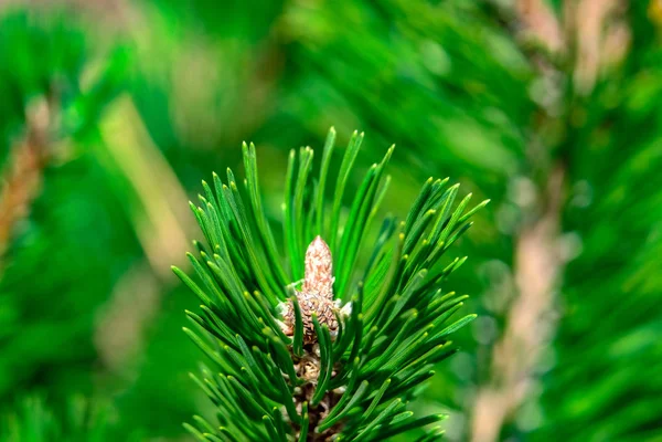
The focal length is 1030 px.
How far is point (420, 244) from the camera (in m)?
0.221
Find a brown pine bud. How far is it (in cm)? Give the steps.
Location: (315, 293)
Edge pixels: (307, 343), (321, 238)
Size in the image = sqrt((321 - 307)^2 + (343 - 238)^2) = 106 px
Actual size: about 2.4 cm
Depth = focal length * actual size / size in the image = 1030 * 2.4 / 106 = 23.3 cm
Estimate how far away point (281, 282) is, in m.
0.252
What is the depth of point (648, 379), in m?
0.306
